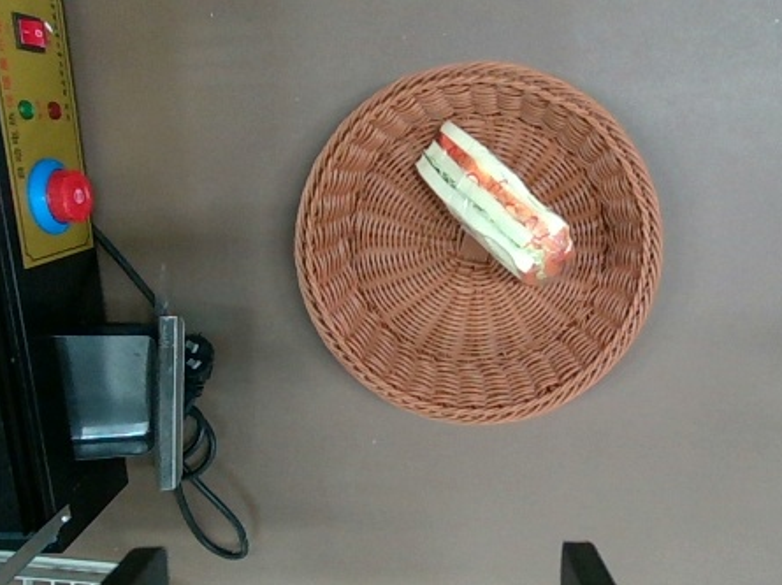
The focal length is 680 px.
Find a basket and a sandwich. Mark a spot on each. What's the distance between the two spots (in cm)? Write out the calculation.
Basket: at (371, 296), depth ≈ 59.1 cm
Sandwich: at (494, 202), depth ≈ 50.7 cm
Offset across the image ≈ 12.4 cm
Depth offset = 59.1 - 50.7 = 8.4 cm
Total distance = √(offset across the image² + depth offset²) = √(12.4² + 8.4²) = 15.0 cm
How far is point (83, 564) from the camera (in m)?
0.668
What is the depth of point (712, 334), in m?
0.616
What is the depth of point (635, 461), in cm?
64.3
